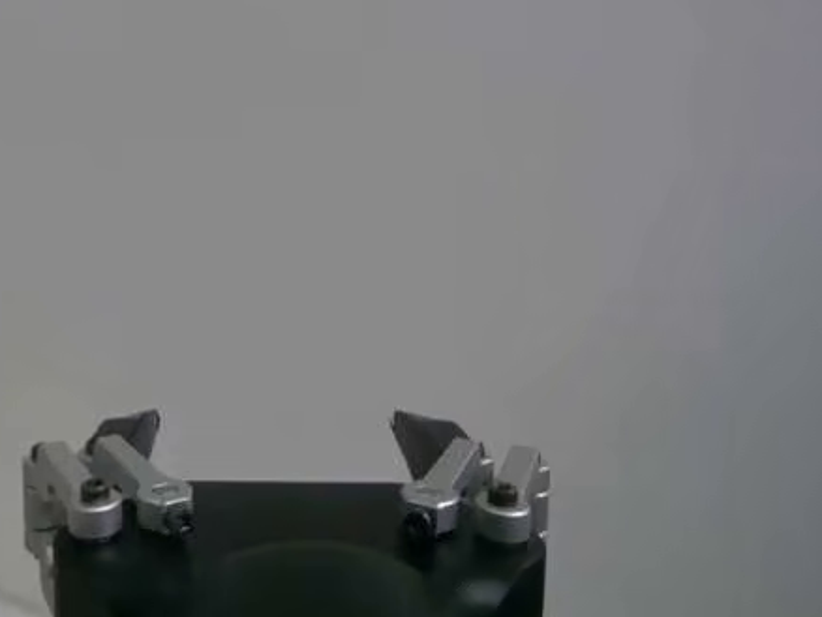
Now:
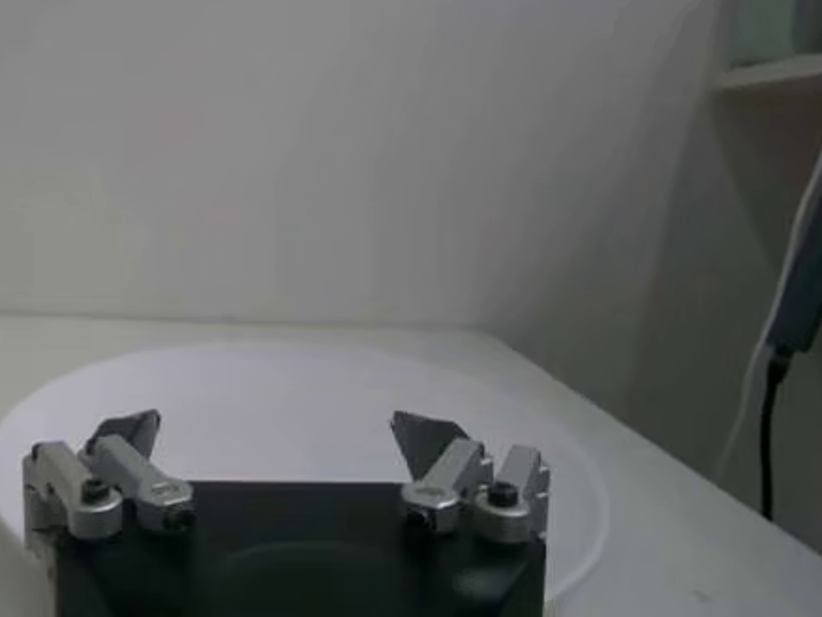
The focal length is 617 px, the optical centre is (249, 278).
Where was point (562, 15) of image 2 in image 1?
out of view
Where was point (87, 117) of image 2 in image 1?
[168, 416]
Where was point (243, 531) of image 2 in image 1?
on the gripper
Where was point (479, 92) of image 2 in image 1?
[778, 533]
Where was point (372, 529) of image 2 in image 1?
on the gripper
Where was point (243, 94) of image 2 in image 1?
[374, 439]
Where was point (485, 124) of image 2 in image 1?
[784, 587]
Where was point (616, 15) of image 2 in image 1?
out of view
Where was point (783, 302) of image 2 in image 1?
out of view
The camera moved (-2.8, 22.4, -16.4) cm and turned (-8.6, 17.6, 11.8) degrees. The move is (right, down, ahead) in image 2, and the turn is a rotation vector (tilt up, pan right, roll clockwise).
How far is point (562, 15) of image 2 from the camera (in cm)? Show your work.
Same point in image 1: out of view, so can't triangulate
Depth by eye ~ 61.0 cm
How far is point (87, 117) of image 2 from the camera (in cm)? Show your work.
Same point in image 1: (168, 416)
Lens distortion: small
Without the rotation = (168, 416) rotated by (8.6, -17.6, -11.8) degrees = (-10, 363)
Disparity in y = 363 - 117 = 246 px
Pixels from centre = 363 - 278 = 85 px
Depth = (focal length * move down - pixels from centre * move ahead) / disparity = (617 * 22.4 - 85 * (-16.4)) / 246 = (13820.8 - (-1394)) / 246 = 15214.8 / 246 = 61.8 cm
